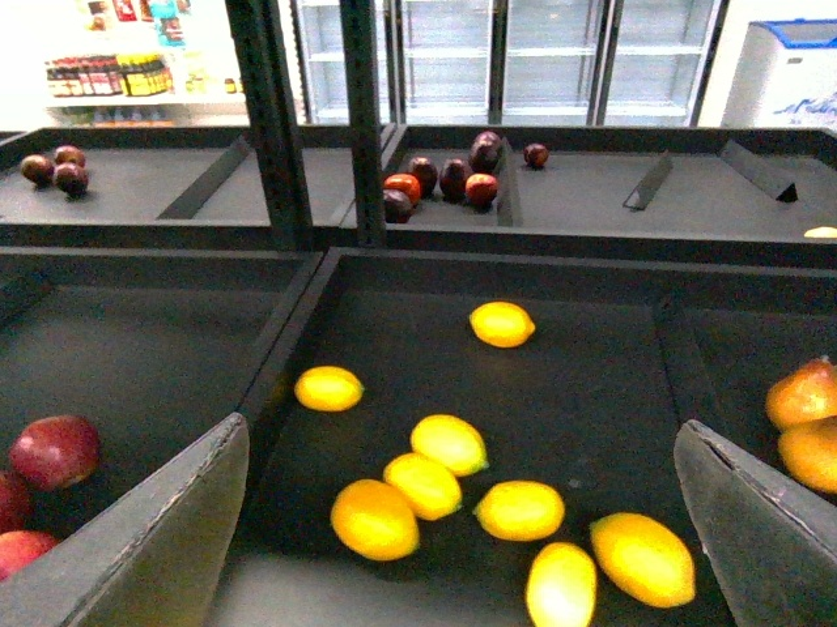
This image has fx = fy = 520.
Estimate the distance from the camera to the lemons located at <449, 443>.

0.574 m

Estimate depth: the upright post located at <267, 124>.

0.801 m

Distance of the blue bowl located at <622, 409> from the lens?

not visible

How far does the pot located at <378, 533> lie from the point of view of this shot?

not in this picture

